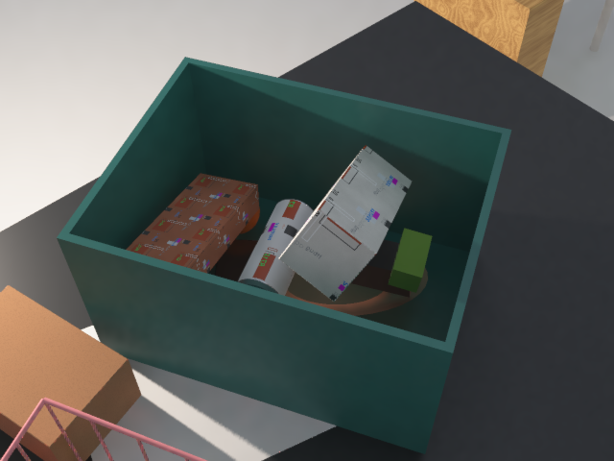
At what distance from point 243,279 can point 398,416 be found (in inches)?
8.56

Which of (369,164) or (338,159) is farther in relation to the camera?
(338,159)

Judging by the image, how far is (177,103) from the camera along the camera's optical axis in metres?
0.932

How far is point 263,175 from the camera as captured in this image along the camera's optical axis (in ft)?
3.423

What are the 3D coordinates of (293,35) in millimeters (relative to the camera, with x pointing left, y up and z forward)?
(45, 627, 2457)

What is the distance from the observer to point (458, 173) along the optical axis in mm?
917

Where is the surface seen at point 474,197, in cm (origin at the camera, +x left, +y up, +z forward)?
(-20.5, 4.1, 93.8)

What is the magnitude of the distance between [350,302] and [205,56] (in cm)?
167.7

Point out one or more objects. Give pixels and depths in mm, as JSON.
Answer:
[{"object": "box", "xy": [347, 225], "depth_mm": 731}]

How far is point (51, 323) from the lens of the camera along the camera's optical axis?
85.8 centimetres

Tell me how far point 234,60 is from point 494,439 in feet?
5.758

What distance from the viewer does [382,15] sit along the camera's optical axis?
99.15 inches

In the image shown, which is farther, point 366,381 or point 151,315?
point 151,315

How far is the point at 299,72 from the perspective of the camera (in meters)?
1.259

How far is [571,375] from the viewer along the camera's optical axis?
2.971 ft

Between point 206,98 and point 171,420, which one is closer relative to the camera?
point 171,420

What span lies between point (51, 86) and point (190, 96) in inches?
59.28

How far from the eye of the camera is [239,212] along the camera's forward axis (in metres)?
0.924
